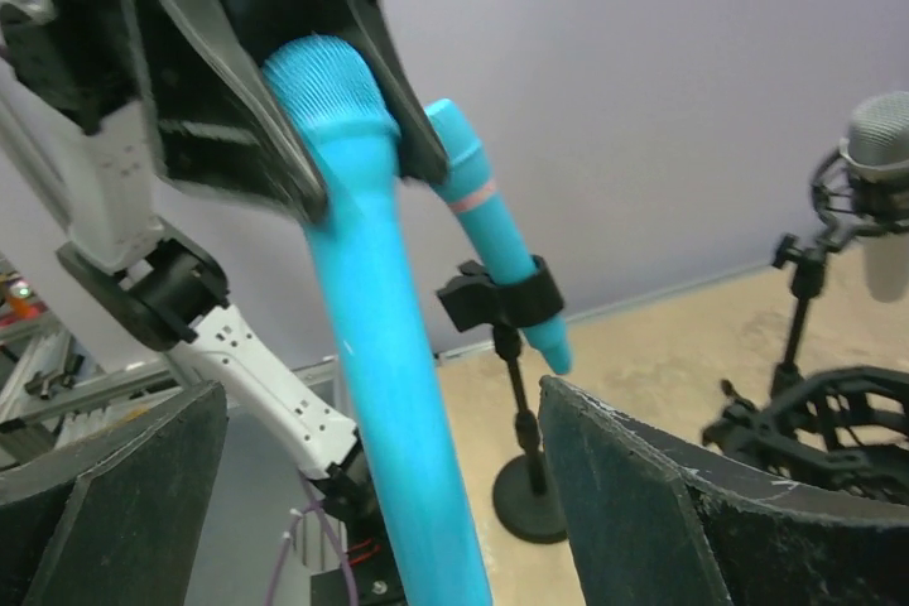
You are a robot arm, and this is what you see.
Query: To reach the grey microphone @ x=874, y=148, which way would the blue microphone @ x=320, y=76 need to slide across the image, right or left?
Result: right
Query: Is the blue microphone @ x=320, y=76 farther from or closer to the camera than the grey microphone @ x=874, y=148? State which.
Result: closer
